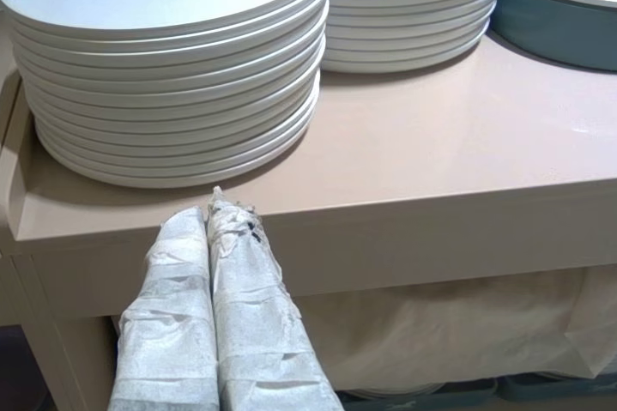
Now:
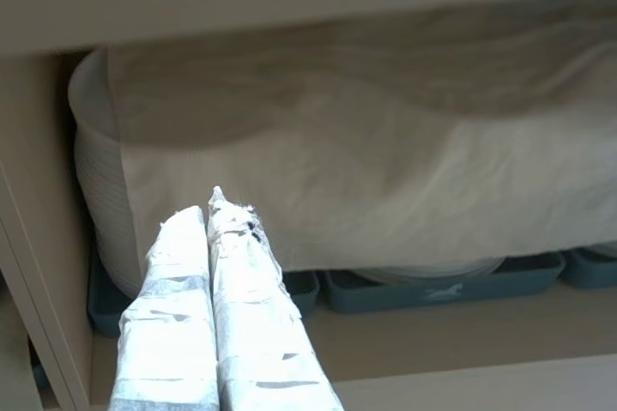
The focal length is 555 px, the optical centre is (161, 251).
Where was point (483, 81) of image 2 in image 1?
hidden
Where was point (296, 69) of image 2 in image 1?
hidden
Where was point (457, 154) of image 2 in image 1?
[405, 323]
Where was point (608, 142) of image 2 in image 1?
[520, 312]
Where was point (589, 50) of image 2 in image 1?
hidden
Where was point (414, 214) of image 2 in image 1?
[374, 362]
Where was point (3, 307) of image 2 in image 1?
out of view
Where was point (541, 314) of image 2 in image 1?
out of view
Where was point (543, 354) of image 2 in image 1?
out of view
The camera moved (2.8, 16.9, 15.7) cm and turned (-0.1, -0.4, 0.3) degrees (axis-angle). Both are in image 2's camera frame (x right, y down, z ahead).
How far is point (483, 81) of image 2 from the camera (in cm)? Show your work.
Same point in image 1: hidden, so can't triangulate
Estimated depth: about 52.5 cm
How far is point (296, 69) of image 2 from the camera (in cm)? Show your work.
Same point in image 1: hidden, so can't triangulate
Estimated depth: about 54.7 cm
